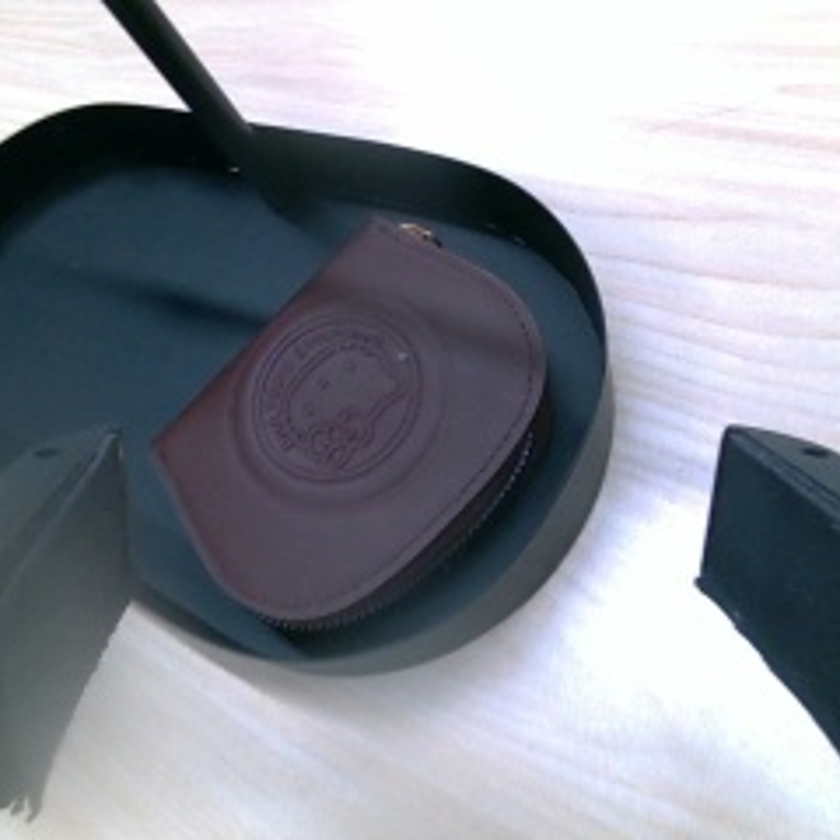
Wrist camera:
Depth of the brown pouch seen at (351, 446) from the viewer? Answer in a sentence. From the viewpoint of this photo, the brown pouch seen at (351, 446) is 0.196 m away.
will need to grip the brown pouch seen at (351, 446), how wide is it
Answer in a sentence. To fit around the brown pouch seen at (351, 446), the fingers should spread 0.107 m.
